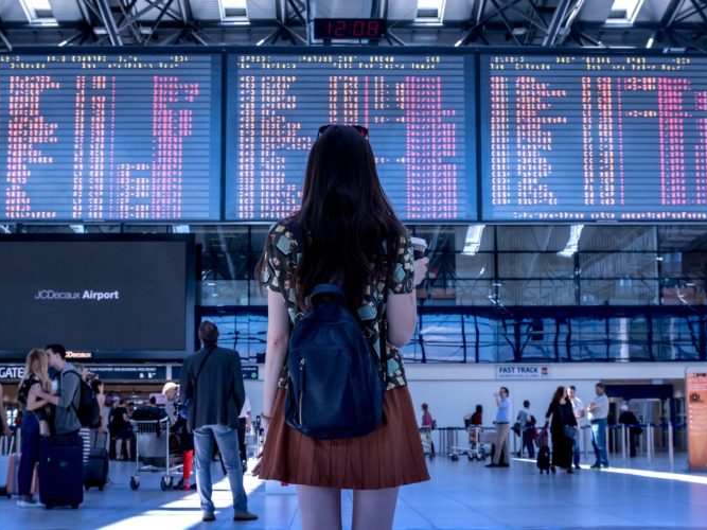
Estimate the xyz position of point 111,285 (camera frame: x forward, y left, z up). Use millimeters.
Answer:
(15474, 3746, -320)

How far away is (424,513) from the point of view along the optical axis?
8259mm

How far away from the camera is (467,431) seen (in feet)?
82.8

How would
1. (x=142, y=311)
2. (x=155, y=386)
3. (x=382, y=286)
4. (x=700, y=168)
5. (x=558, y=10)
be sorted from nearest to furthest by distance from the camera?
(x=382, y=286) < (x=700, y=168) < (x=142, y=311) < (x=558, y=10) < (x=155, y=386)

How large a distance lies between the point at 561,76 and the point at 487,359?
57.3ft

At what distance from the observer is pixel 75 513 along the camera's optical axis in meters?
8.38

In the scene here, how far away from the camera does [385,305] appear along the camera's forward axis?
8.13ft

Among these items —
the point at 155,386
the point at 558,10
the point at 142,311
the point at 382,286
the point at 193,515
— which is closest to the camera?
the point at 382,286

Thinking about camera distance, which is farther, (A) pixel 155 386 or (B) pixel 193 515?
(A) pixel 155 386

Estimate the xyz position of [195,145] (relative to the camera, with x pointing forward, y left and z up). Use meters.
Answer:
(13.11, 2.07, 1.57)

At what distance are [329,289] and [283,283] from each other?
20 centimetres

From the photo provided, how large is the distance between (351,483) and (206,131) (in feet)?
37.1

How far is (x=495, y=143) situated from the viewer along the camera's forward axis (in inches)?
518

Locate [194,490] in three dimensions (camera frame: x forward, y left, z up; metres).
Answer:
(11.54, 1.84, -2.60)

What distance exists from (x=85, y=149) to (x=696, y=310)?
22294mm

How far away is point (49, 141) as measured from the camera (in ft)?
43.2

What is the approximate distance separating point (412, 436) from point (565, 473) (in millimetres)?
14023

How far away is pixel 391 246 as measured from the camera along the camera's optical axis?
8.09 feet

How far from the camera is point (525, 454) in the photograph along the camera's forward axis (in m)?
26.7

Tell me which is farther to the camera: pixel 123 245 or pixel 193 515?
pixel 123 245

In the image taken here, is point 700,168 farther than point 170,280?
No

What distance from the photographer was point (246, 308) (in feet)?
97.2

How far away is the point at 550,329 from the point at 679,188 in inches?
679
